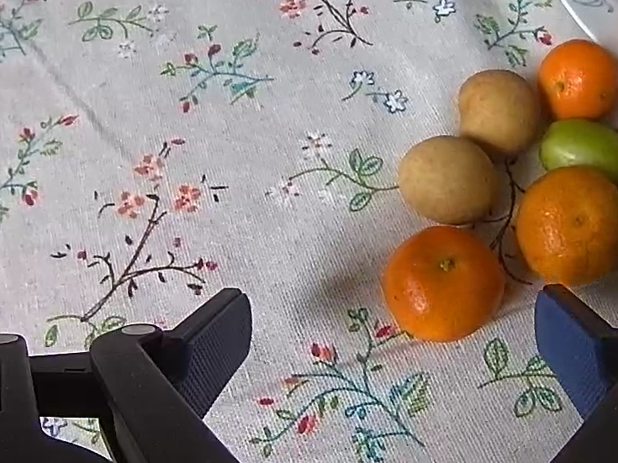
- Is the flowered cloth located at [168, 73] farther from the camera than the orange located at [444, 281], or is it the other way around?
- The flowered cloth.
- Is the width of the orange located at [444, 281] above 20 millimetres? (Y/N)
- Y.
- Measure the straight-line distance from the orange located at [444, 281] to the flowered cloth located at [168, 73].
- ~13.6 centimetres.
